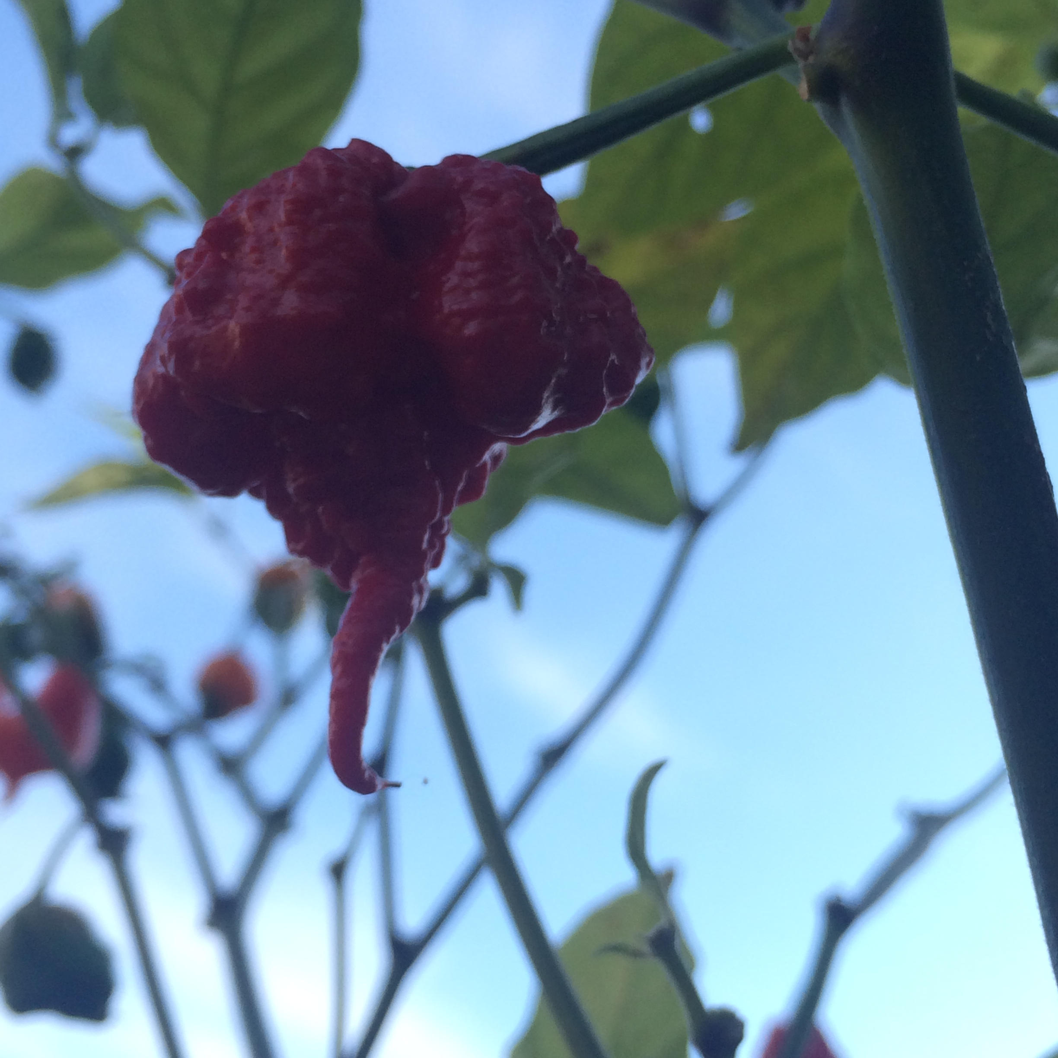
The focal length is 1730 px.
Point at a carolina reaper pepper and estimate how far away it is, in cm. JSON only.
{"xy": [377, 367], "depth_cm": 16.3}
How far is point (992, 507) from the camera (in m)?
0.139
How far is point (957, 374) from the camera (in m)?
0.141
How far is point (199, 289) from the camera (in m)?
0.164
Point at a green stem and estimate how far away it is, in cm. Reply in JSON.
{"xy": [645, 109], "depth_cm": 15.1}
